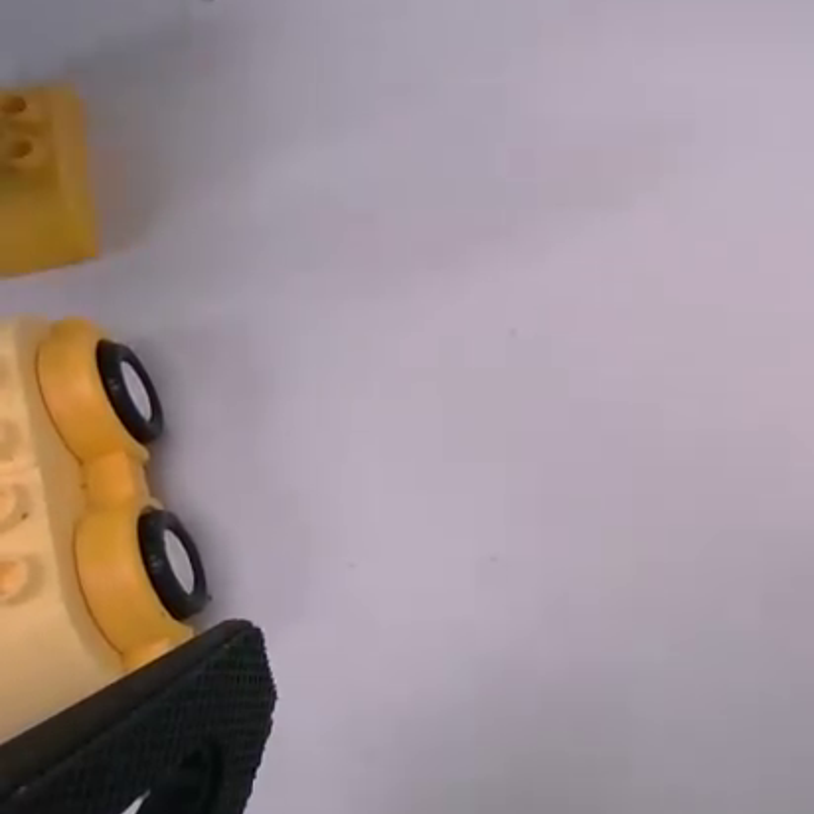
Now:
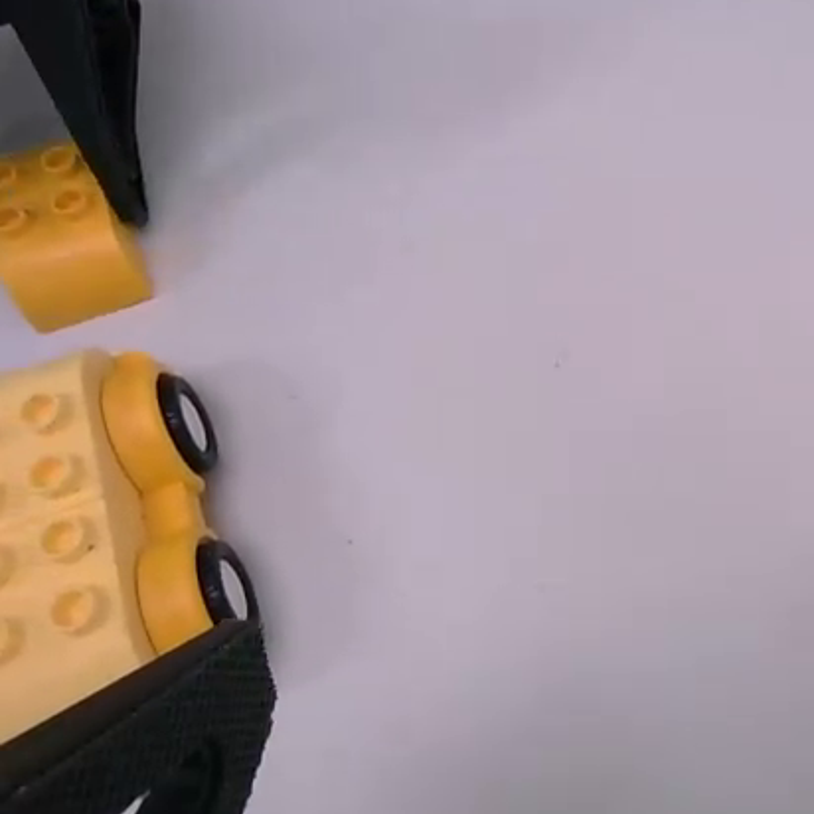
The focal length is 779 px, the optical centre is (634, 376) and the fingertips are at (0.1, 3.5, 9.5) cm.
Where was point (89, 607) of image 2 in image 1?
[23, 576]
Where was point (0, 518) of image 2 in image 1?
out of view
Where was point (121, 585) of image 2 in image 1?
[57, 554]
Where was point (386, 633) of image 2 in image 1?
[336, 603]
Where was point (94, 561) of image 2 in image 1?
[28, 530]
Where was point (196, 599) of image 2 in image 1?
[138, 569]
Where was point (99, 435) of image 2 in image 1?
[34, 402]
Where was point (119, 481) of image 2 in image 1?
[56, 449]
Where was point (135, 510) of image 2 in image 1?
[73, 479]
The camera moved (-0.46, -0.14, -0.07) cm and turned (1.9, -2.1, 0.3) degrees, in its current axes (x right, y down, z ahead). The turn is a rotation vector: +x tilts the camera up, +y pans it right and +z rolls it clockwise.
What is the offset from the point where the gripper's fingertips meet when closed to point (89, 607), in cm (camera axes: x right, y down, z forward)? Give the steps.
In image 1: (23, 576)
Lens distortion: small
Corrected for the turn = (23, 576) rotated by (-1.9, 2.1, -0.3) degrees = (64, 601)
Disparity in x = 64 − 89 = -25 px
Pixels from centre = 64 − 634 = -570 px
Depth = (focal length × move right − pixels from centre × move ahead) / disparity = (779 × (-0.46) − (-570) × (-0.07)) / (-25) = (-358.34 − 39.9) / (-25) = -398.24 / (-25) = 15.9 cm
Right of the camera ≈ -11.3 cm
Down from the camera ≈ 4.8 cm
Offset = (right, down, depth) − fingertips = (-11.3, 4.8, 15.9) − (0.1, 3.5, 9.5) = (-11.4, 1.3, 6.4) cm
Between the fingers? no
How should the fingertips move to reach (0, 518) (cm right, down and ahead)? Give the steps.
In image 1: out of view, so can't triangulate
Depth by eye ≈ 16.8 cm
Right of the camera ≈ -13.9 cm
Down from the camera ≈ 3.1 cm
Offset = (right, down, depth) − fingertips = (-13.9, 3.1, 16.8) − (0.1, 3.5, 9.5) = (-14.0, -0.4, 7.3) cm
Between the fingers? no
